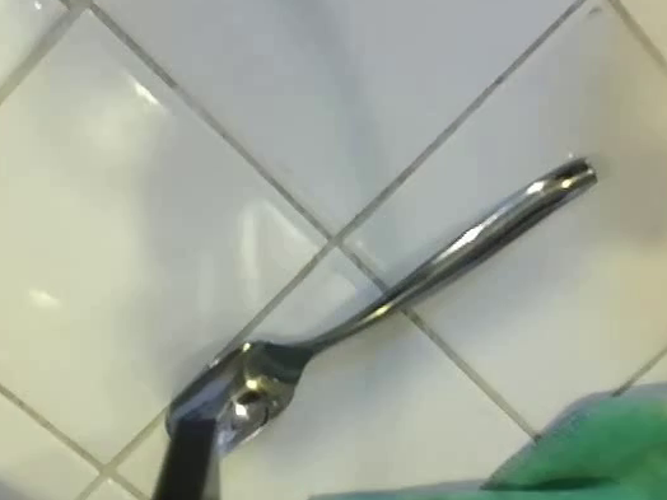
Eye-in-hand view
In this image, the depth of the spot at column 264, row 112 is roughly 11.7in.
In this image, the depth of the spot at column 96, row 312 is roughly 12.1in.
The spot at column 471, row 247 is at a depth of 12.4in.
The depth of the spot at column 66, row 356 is 12.2in.
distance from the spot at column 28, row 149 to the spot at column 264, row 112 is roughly 2.9in
